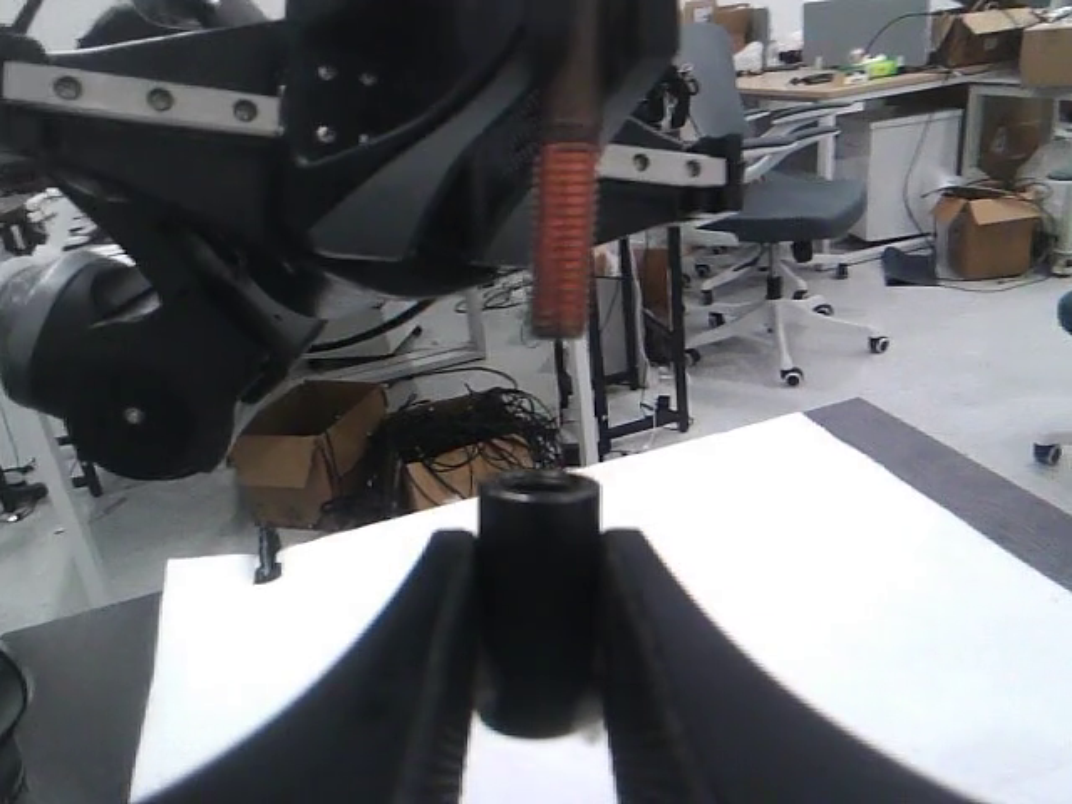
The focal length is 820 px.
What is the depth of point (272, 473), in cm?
208.4
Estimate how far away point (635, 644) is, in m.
0.09
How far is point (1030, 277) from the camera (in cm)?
305.0
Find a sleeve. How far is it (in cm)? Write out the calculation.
Pixel: (536, 578)
Edges: (538, 469), (538, 737)
Apparent size = 737 - 469 = 268 px
True size ≈ 3.5 cm
Distance = focal length * true size / apparent size = 820 * 3.5 / 268 = 10.7 cm
